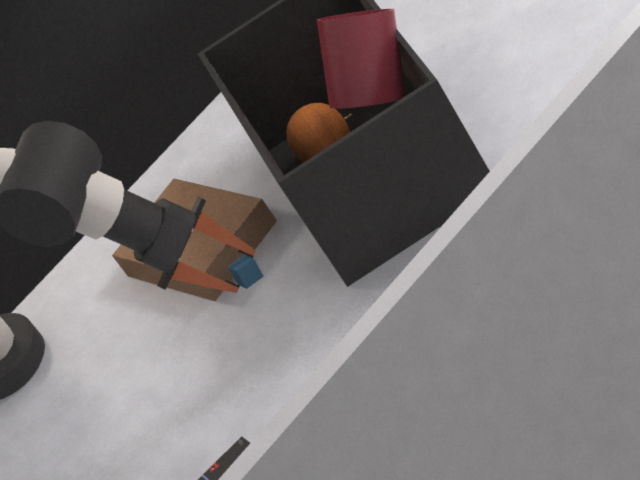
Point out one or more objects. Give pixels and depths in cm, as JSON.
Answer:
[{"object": "mug", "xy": [361, 58], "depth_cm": 231.5}]

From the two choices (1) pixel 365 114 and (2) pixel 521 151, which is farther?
(1) pixel 365 114

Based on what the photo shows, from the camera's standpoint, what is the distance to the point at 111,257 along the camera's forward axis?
2.59m

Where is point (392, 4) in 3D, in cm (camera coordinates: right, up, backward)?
(9.1, 29.5, -268.0)

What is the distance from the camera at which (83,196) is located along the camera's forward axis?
215.2 centimetres

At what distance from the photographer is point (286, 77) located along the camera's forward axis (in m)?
2.54

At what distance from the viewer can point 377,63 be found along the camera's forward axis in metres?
2.32

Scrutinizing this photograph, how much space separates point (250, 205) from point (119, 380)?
0.824 feet

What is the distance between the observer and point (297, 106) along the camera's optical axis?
2.56 meters

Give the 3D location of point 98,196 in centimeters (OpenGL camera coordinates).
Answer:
(-22.4, 4.4, -216.6)

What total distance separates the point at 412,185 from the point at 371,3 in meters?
0.23

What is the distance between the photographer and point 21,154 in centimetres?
215.1

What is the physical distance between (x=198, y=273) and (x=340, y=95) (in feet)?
0.83

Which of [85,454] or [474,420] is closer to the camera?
[474,420]

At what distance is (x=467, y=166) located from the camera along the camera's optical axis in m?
2.32

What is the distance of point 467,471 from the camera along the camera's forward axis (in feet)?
6.09

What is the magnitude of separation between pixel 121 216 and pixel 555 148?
549 mm

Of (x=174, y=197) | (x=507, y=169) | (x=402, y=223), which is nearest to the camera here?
(x=507, y=169)
